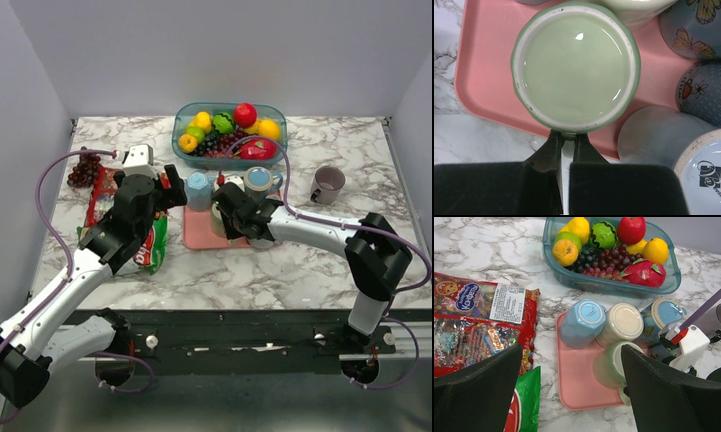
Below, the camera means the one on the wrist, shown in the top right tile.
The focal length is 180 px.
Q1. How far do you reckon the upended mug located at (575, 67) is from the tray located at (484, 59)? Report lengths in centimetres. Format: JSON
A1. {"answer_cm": 13.9}

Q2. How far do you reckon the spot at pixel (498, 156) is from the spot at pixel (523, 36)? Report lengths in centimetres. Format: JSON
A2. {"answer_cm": 17.3}

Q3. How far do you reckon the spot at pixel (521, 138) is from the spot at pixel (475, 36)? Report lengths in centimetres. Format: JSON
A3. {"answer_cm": 12.3}

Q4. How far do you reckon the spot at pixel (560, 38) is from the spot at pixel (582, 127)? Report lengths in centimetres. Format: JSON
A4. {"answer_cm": 5.3}

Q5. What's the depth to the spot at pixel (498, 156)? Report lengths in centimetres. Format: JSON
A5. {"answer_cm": 22.0}

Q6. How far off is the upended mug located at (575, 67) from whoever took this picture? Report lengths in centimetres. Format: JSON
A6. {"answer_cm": 10.2}

